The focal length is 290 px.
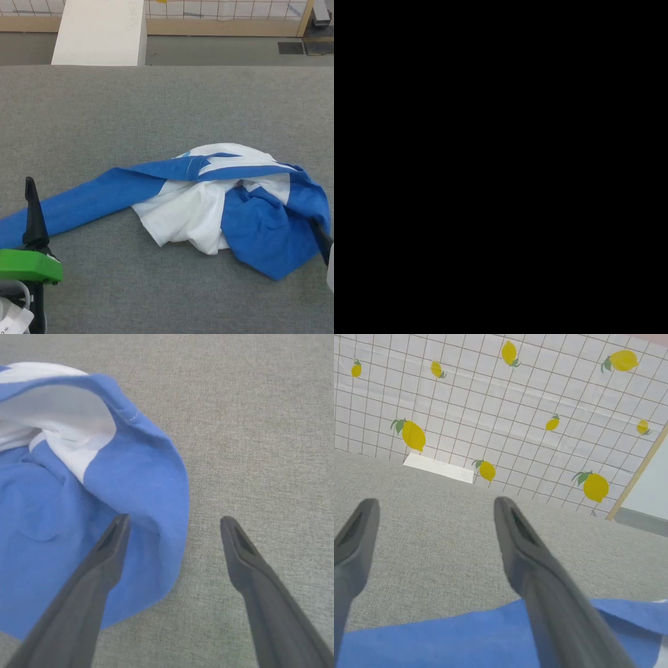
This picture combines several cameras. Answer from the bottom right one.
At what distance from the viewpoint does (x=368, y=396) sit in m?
0.815

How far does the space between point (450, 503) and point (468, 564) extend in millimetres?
104

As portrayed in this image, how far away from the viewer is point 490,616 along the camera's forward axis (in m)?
0.240

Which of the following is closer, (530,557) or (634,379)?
(530,557)

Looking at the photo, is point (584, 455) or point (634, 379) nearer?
point (634, 379)

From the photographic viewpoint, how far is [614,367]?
82.2 cm

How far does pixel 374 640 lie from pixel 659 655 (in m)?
0.210

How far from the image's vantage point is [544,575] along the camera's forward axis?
0.306ft

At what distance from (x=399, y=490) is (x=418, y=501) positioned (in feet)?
0.106

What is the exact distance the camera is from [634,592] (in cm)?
34.2

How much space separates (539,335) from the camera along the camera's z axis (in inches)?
30.21

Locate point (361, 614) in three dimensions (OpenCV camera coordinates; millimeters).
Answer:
(-103, 87, 206)

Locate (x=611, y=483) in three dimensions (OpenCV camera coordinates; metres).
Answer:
(0.328, -0.056, 1.003)

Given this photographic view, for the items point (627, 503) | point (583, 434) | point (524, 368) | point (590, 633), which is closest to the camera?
point (590, 633)

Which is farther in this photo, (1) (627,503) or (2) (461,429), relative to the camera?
(1) (627,503)

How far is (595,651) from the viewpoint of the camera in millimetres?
75

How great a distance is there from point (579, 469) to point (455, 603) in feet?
2.614

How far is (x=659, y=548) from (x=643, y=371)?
1.868 feet

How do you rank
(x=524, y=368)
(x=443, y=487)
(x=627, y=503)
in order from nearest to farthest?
1. (x=443, y=487)
2. (x=524, y=368)
3. (x=627, y=503)

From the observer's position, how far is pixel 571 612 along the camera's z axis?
0.273 feet

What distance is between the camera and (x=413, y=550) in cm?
27.9

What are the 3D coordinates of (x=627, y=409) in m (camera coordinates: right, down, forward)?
(0.334, -0.251, 0.882)

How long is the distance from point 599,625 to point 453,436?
0.868 m
